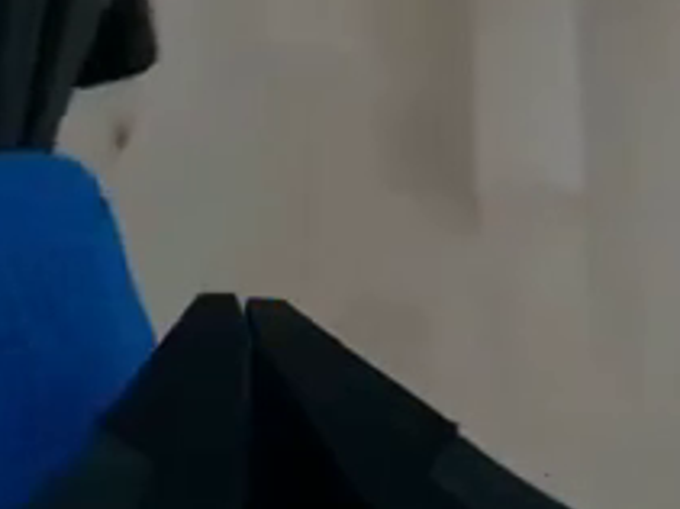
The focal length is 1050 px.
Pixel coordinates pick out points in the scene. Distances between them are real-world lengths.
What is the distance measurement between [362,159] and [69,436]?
0.972 feet

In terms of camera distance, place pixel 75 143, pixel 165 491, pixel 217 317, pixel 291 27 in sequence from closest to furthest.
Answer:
pixel 165 491, pixel 217 317, pixel 75 143, pixel 291 27

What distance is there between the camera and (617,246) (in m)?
0.42

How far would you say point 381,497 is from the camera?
67mm

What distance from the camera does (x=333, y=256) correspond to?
38.1 cm

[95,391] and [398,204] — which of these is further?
[398,204]

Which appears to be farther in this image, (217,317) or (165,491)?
(217,317)

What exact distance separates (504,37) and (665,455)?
0.556 feet

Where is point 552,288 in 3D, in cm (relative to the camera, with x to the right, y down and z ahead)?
(7.4, 1.1, 40.1)

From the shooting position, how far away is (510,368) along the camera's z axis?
384mm

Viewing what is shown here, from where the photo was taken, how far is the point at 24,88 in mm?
133

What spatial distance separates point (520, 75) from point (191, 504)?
1.273ft

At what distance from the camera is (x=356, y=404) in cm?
8.2

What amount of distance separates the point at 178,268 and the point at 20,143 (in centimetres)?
23.0

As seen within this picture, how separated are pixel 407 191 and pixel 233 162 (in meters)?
0.07

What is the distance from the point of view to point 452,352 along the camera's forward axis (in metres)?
0.38

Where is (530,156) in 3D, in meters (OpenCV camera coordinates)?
(0.071, -0.038, 0.420)

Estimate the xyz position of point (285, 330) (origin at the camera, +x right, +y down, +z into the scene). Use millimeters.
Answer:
(-5, 7, 97)

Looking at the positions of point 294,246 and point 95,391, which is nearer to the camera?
point 95,391

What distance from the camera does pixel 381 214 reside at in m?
0.39

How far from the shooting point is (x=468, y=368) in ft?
1.24

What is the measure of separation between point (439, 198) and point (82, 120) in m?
0.14

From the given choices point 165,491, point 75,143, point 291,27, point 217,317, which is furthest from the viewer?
point 291,27
